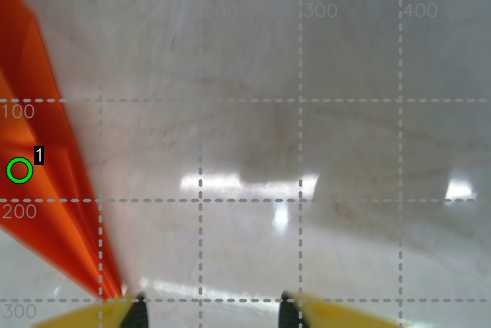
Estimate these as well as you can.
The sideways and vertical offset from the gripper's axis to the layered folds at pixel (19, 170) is 0.07 m to the left and 0.02 m up.
